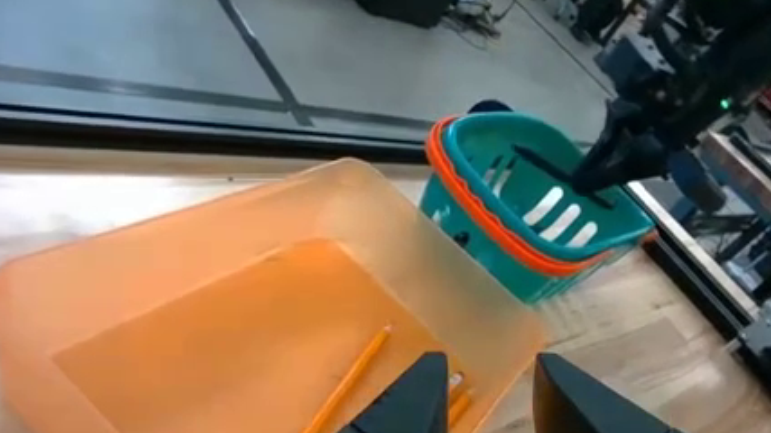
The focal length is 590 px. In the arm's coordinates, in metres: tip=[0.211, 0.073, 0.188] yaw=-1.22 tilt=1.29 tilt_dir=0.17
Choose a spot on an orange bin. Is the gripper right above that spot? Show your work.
Orange bin: pixel (183, 327)
Going straight down, the gripper lands: below the image
Gap right in the image ≈ -0.062 m
Gap up in the image ≈ 0.164 m
Image right, in the arm's axes = (cos(yaw), sin(yaw)) = (cos(-1.22), sin(-1.22)) = (0.344, -0.939)
Image up, in the arm's axes = (-sin(yaw), cos(yaw)) = (0.939, 0.344)
Move = gap right × image right + gap up × image up = -0.062 × (0.344, -0.939) + 0.164 × (0.939, 0.344) = (0.133, 0.115) m
New position = tip + move = (0.211, 0.073) + (0.133, 0.115) = (0.344, 0.188) m
Length of the move = √(0.133² + 0.115²) = 0.176 m
Lined up (within 0.02 m)? 0.176 ≥ 0.02, so no
